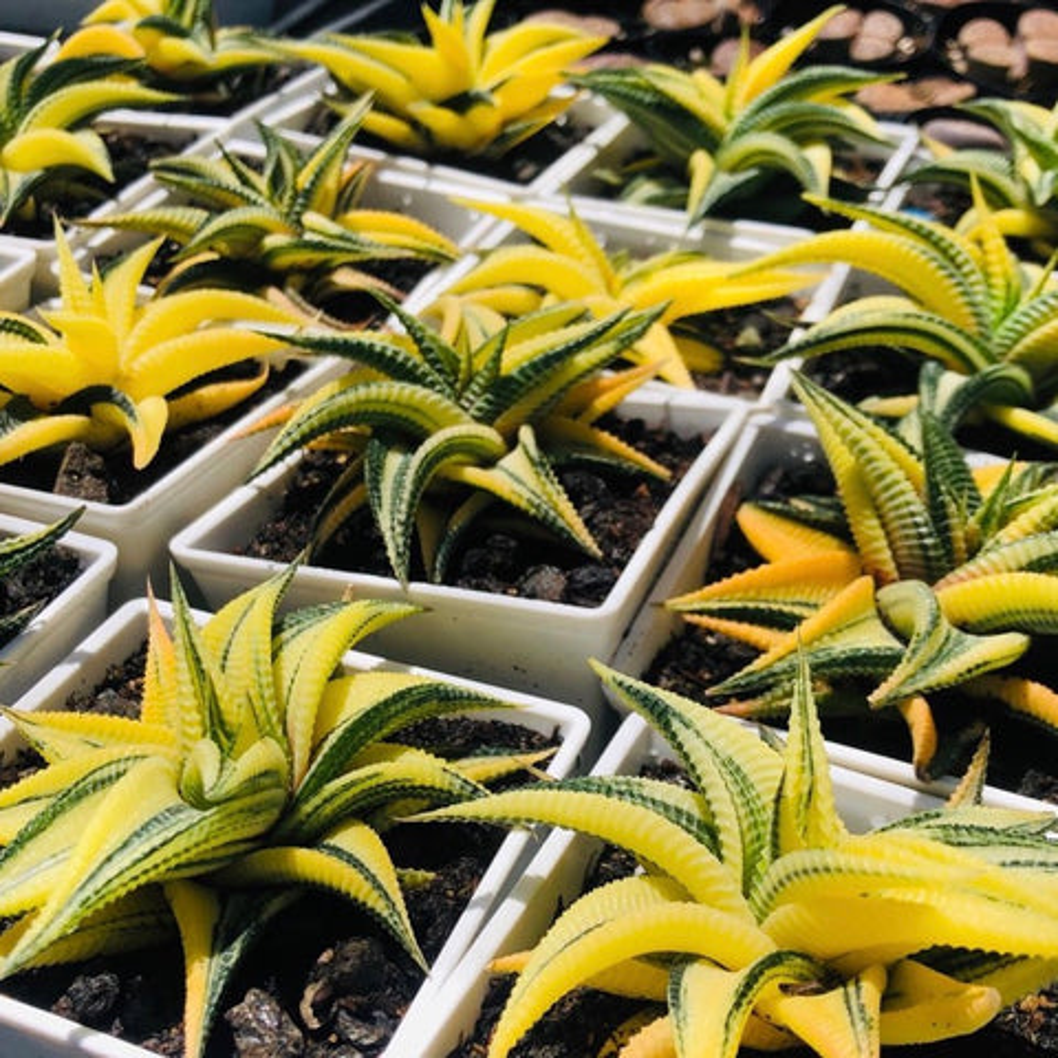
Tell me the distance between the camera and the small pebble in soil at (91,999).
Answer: 29.2 cm
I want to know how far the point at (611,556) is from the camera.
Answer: 35.6 cm
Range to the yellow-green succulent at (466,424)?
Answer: 35.4 cm
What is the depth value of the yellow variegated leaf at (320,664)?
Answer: 31.5 cm
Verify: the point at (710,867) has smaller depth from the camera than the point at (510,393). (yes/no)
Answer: yes
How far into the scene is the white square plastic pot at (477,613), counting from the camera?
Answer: 34.4 cm
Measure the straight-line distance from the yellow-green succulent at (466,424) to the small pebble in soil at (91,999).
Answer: 11.6 cm
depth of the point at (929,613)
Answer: 32.2 cm
